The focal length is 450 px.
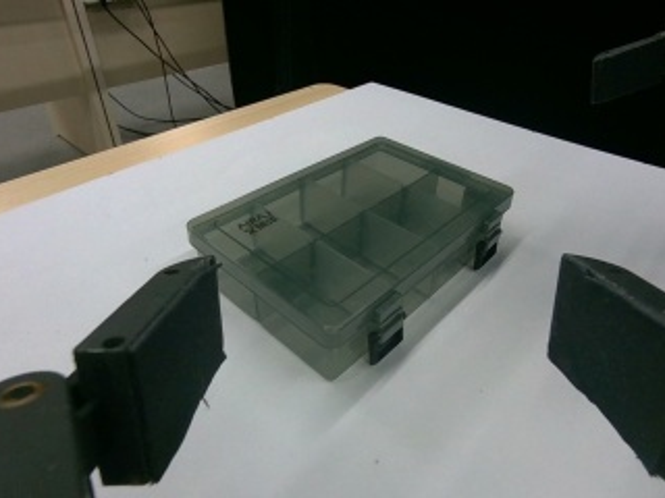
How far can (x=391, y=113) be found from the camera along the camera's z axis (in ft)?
1.882

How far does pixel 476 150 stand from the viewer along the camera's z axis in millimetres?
491

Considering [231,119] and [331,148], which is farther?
[231,119]

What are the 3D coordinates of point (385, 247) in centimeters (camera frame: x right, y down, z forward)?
(3.7, -0.1, 30.9)

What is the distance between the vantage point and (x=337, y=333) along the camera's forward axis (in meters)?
0.224

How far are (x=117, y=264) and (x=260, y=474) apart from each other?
191mm

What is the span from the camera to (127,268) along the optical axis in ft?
1.058

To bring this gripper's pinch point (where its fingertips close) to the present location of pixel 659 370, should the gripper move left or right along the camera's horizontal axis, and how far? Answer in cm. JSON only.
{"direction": "right", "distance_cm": 3.6}

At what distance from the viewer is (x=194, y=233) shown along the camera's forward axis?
286 mm

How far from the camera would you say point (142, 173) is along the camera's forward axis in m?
0.431

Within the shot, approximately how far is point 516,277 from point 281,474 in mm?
212

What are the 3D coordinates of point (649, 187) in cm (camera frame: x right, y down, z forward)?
(31.7, -6.1, 43.5)

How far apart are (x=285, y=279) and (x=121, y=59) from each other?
5.182 feet

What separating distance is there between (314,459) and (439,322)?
11.8 centimetres

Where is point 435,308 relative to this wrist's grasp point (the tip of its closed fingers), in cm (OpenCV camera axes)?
(5.4, 3.2, 18.3)

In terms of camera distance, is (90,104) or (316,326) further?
(90,104)

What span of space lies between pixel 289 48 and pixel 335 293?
1.313 metres

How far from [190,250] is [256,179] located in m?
0.115

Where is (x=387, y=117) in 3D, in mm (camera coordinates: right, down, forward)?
(69, -165, 560)

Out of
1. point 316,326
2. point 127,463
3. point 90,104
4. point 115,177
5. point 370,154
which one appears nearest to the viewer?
point 127,463

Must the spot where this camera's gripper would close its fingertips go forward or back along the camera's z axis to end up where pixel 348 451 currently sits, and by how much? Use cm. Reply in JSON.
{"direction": "forward", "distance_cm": 10.5}

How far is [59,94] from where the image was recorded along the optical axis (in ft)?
4.835

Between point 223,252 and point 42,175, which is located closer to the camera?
point 223,252

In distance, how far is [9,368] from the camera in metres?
0.254

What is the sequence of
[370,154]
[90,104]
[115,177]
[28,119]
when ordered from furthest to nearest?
[28,119] > [90,104] > [115,177] > [370,154]

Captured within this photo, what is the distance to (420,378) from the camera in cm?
25.3

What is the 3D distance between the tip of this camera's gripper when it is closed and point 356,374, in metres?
0.154
